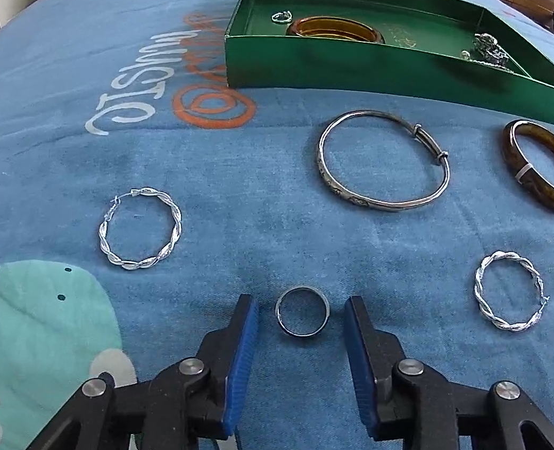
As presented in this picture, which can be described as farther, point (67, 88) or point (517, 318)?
point (67, 88)

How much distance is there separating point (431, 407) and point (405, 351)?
52mm

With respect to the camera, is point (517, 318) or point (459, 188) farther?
point (459, 188)

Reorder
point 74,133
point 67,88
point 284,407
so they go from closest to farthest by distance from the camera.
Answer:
point 284,407 < point 74,133 < point 67,88

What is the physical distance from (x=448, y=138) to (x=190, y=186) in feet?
0.480

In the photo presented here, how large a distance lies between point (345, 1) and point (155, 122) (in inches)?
11.04

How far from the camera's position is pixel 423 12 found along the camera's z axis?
0.312 metres

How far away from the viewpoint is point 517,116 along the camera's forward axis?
7.55 inches

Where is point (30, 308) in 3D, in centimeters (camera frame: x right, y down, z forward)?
(-11.4, 3.8, 11.6)

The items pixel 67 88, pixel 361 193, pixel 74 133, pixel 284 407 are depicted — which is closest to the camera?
pixel 284 407

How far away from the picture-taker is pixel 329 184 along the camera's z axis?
149 mm

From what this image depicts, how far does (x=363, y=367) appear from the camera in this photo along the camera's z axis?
0.079 meters

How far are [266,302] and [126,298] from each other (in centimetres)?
5.7

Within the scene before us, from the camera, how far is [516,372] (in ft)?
0.322

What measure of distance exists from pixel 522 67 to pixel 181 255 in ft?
1.230

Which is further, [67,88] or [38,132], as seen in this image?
[67,88]

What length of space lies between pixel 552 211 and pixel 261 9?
1.034 ft

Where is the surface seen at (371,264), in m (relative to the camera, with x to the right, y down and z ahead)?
(0.038, 0.016, 0.128)

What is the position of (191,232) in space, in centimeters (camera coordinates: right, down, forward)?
(-3.7, 0.3, 13.8)

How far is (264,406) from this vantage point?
10.2 centimetres

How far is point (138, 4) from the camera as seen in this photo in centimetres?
33.6

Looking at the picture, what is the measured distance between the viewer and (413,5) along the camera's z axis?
30.8 cm

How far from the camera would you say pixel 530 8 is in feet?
3.352
